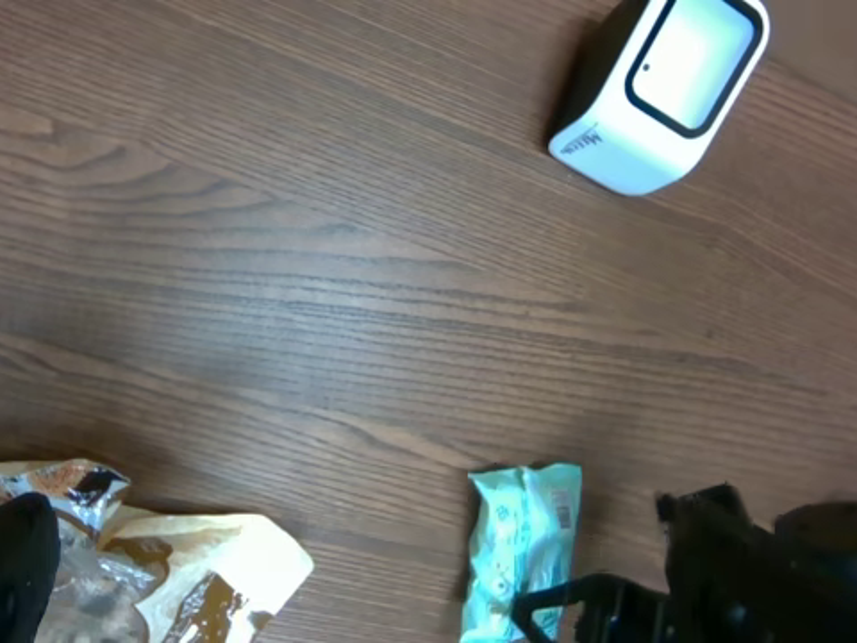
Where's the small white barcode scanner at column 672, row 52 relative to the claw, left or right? From what I can see, right.
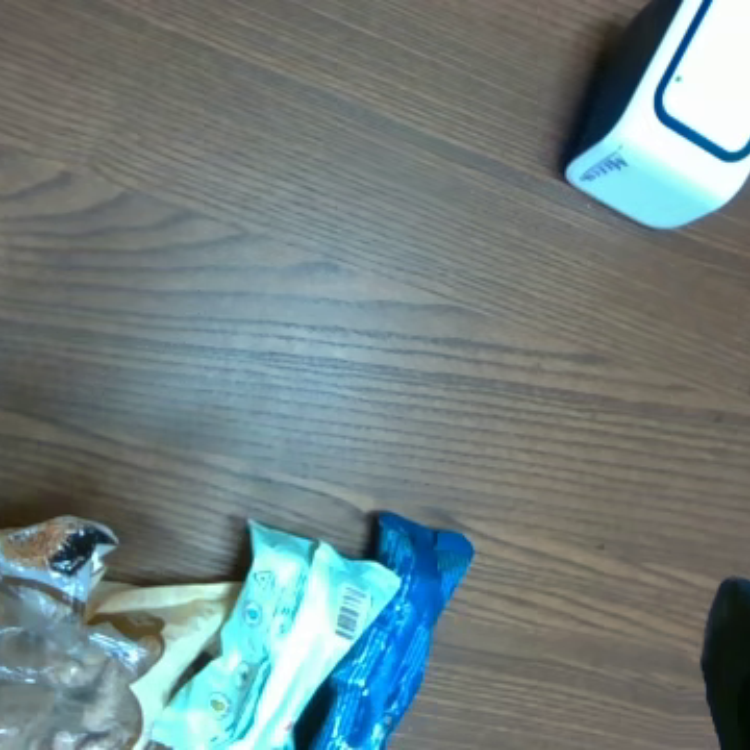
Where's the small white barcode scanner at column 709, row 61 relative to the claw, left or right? From what I can see, right.
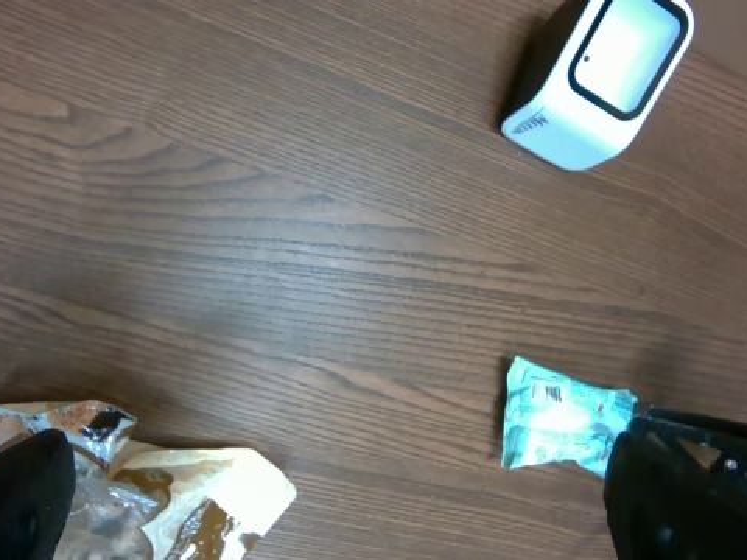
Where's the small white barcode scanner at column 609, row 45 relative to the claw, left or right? From what I can see, right.
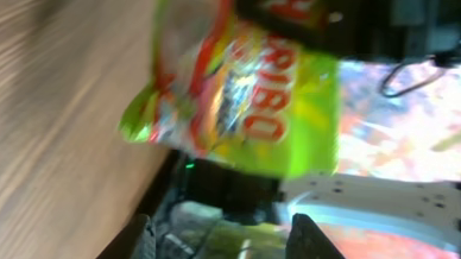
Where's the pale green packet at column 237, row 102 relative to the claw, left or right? From what I can see, right.
